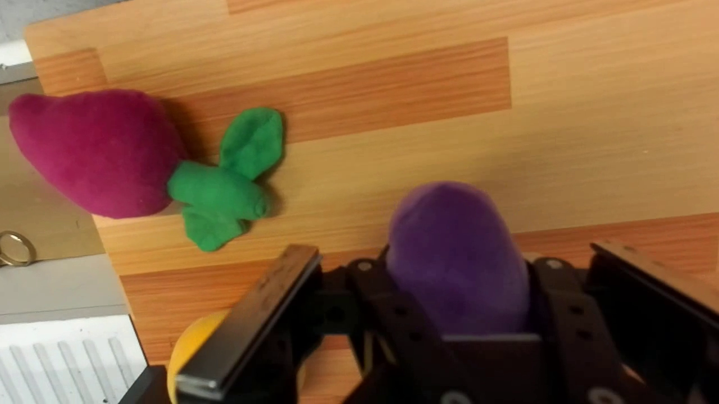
Ranking the spot at (227, 132) and the purple plush at (456, 235) by distance from the camera, which comes out farther? Use a full sentence.
For the spot at (227, 132) versus the purple plush at (456, 235), the deeper object is the spot at (227, 132).
Ranking the spot at (28, 241) and the spot at (64, 33) by distance from the camera, which comes out farther? Use a full sentence.
For the spot at (28, 241) versus the spot at (64, 33), the deeper object is the spot at (28, 241).
Ranking the spot at (255, 251) and the spot at (687, 22) by distance from the camera, which comes out farther? Use a full sentence.
For the spot at (255, 251) versus the spot at (687, 22), the deeper object is the spot at (255, 251).
Ranking the spot at (442, 266) and the spot at (571, 335) by distance from the camera, which comes out farther? Use a full sentence.
For the spot at (442, 266) versus the spot at (571, 335), the deeper object is the spot at (442, 266).
